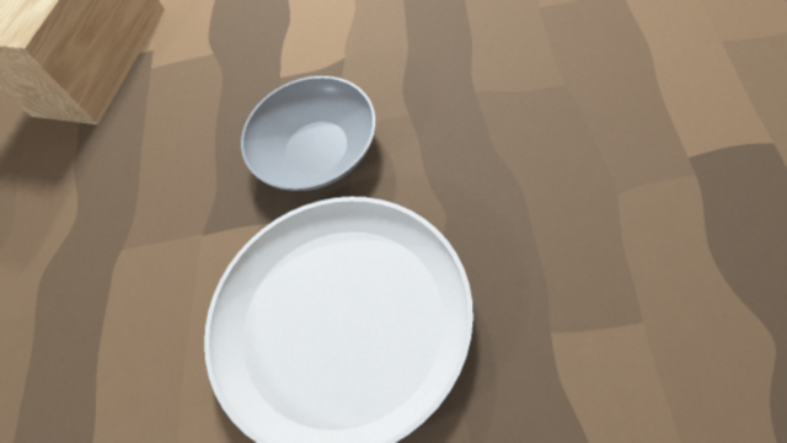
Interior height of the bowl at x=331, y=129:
2 centimetres
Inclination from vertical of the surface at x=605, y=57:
90 deg
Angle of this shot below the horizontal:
59 deg
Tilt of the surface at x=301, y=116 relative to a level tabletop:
29 deg
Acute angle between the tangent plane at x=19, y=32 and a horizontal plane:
0 deg
